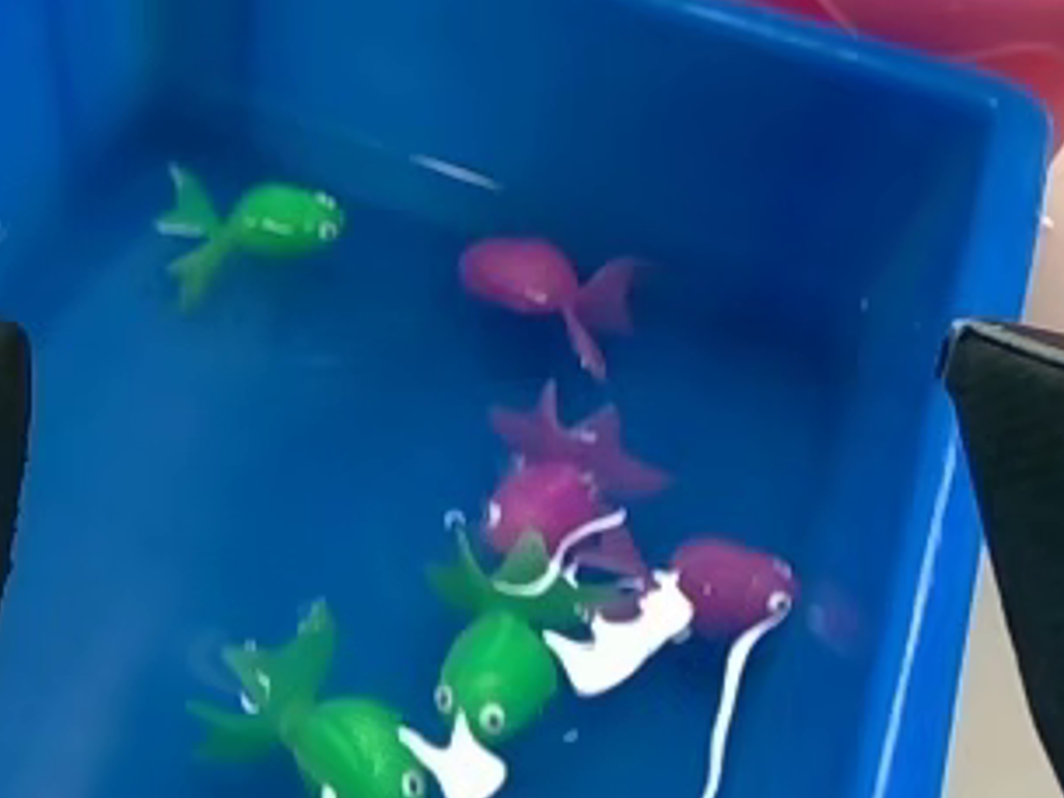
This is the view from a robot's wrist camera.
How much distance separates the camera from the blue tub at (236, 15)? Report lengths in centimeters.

It's 28.5 centimeters away.

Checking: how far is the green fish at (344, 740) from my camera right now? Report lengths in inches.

It's about 8.2 inches away.

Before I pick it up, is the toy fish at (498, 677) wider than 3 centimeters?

no

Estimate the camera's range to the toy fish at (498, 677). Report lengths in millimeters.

Maybe 216 millimeters.

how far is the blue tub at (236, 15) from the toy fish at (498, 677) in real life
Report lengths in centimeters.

Somewhere around 15.0 centimeters.

